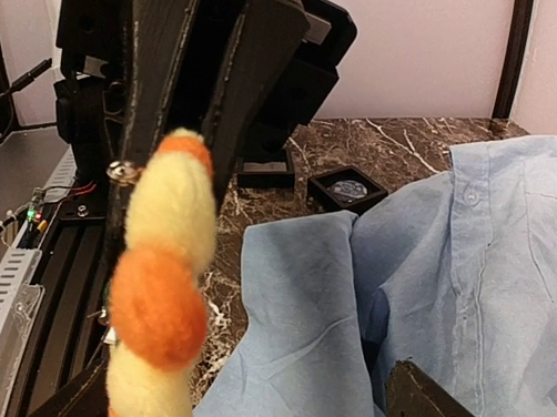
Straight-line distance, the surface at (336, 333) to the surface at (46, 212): 37 centimeters.
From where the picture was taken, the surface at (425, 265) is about 22 centimeters away.
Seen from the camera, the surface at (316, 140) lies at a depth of 57 centimeters.
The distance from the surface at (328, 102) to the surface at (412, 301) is 51 centimeters.
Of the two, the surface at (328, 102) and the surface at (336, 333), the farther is the surface at (328, 102).
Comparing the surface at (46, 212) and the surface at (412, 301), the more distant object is the surface at (46, 212).
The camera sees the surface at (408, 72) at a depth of 66 centimeters.
